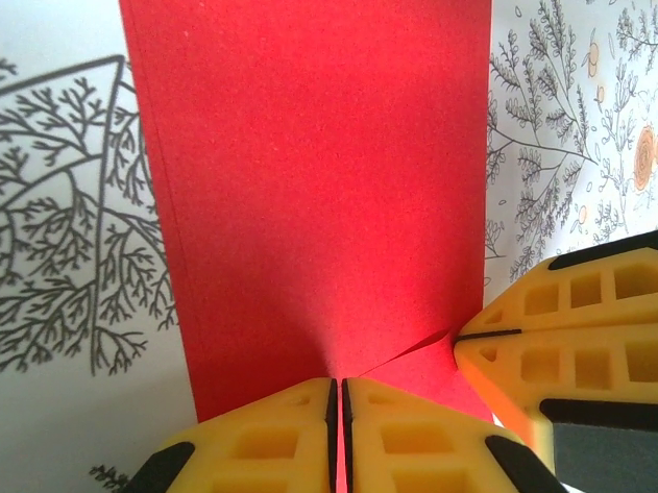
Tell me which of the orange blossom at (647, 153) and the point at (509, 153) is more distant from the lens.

orange blossom at (647, 153)

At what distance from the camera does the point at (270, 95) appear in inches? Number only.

3.0

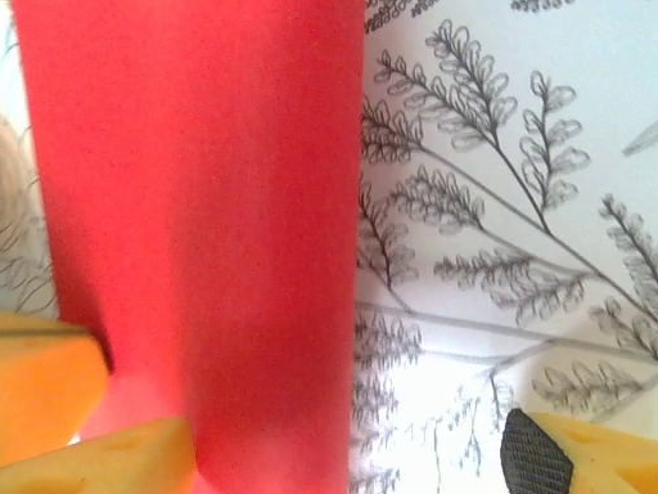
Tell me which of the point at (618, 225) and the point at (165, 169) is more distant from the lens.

point at (165, 169)

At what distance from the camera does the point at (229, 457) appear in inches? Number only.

4.1

